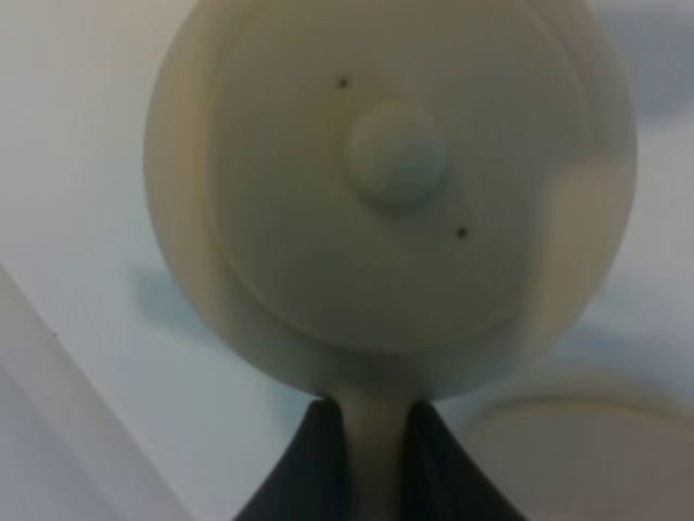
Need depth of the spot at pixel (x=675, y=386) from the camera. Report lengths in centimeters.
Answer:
Estimated at 16.2 centimeters.
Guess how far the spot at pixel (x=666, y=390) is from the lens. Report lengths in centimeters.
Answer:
Roughly 16.3 centimeters from the viewpoint.
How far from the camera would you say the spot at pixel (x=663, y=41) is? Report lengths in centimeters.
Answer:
Depth: 13.4 centimeters.
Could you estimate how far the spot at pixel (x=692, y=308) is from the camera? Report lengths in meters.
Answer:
Approximately 0.152 meters.
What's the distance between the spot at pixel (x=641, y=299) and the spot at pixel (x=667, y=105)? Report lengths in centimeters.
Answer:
Close to 4.6 centimeters.
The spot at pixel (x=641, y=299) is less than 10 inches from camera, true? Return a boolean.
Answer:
True
